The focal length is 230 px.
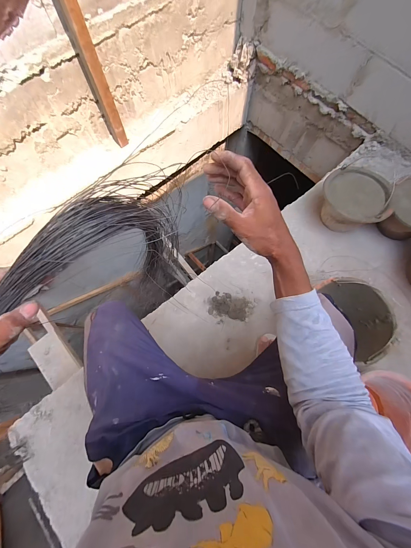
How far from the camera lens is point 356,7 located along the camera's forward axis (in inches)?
36.11

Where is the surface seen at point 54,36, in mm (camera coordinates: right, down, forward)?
(-547, -862, 832)

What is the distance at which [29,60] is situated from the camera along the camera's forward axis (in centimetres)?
83.7

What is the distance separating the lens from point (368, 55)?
978 mm

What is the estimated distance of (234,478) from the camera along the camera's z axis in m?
0.257

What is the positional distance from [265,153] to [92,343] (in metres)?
1.819

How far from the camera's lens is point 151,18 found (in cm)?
100.0

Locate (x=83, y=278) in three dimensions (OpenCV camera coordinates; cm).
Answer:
(-106.0, 4.1, 199.9)

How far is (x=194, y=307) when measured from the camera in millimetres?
874

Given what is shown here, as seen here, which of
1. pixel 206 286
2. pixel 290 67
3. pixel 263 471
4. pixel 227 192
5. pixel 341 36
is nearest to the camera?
pixel 263 471

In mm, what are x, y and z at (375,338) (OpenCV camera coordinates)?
(512, 196, 692)

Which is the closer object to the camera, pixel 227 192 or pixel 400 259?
pixel 227 192

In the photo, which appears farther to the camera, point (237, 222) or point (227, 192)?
point (227, 192)

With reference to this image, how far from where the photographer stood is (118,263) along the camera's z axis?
2.156 meters

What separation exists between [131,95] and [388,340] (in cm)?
150.8

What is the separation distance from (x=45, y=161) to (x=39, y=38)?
459mm

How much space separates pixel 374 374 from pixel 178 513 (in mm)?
654

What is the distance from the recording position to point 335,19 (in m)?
0.983

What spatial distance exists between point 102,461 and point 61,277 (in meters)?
1.678

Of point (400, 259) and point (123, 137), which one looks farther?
point (123, 137)

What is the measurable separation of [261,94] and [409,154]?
3.063 ft

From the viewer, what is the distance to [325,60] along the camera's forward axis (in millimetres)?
1101

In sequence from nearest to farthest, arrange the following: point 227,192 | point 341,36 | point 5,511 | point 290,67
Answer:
point 227,192 → point 341,36 → point 290,67 → point 5,511
